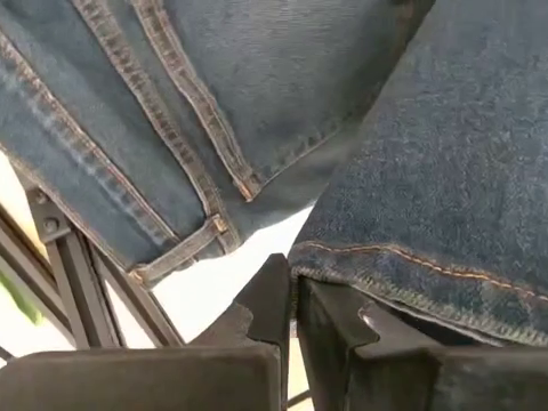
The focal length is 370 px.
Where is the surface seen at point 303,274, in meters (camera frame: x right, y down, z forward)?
(0.007, 0.017, 0.091)

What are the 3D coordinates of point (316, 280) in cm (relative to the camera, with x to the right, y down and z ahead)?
(1.0, 1.7, 8.7)

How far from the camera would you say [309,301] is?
83mm

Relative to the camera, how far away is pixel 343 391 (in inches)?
2.49

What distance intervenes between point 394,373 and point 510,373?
0.012 metres

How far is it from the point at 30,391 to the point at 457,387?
0.042 metres

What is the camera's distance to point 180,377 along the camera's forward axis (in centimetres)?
3.5

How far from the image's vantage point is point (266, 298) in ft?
0.250

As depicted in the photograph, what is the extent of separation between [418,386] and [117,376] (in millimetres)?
31

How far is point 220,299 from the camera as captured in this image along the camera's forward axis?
1.155 feet

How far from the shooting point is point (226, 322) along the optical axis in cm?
6.6

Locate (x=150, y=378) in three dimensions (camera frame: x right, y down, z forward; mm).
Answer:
(-12, 17, 35)

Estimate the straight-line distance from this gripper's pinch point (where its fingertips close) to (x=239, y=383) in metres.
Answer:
0.075

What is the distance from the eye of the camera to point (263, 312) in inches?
2.76

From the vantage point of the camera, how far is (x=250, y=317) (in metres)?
0.068

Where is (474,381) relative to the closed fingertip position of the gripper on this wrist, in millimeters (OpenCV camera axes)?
(15, -3, -73)

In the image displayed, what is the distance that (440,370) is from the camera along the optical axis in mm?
36
